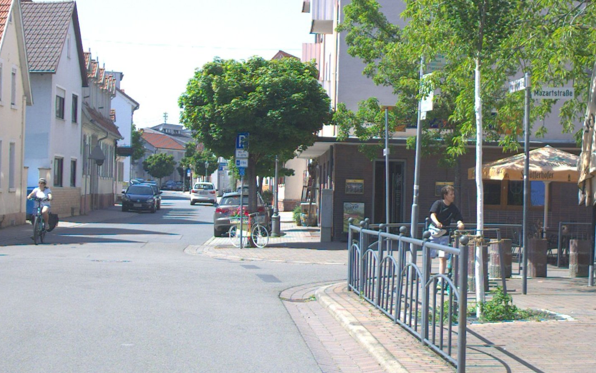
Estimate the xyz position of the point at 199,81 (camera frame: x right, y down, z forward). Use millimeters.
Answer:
(-2662, -2824, 39137)

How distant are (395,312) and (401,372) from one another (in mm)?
5273

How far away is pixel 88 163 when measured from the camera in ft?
212

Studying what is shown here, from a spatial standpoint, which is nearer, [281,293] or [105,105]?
[281,293]

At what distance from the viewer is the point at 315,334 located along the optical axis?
1487 cm

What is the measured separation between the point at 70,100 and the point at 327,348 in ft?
151

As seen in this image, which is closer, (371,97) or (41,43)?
(371,97)

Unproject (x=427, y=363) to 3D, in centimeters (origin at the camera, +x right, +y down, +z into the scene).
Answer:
(105, 143, 1173)

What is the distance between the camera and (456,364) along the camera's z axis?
1158 centimetres

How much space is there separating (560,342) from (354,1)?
28095 millimetres

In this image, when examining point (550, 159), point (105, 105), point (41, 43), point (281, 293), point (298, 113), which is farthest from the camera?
point (105, 105)

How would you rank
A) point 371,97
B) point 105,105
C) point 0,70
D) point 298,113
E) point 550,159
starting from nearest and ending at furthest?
point 550,159 < point 298,113 < point 371,97 < point 0,70 < point 105,105

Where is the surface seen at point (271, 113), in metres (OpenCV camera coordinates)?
(-0.70, -1.88, 37.44)

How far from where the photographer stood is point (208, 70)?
38755 millimetres

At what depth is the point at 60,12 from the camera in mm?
60813

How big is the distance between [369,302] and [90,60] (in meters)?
47.4

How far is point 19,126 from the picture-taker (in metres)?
47.6

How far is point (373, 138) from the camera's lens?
3642 centimetres

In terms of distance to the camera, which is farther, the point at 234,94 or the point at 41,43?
the point at 41,43

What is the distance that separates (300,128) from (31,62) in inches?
611

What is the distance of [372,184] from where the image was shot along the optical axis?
4041 centimetres

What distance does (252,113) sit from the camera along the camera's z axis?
37054mm

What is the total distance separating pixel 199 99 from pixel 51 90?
20.1 m
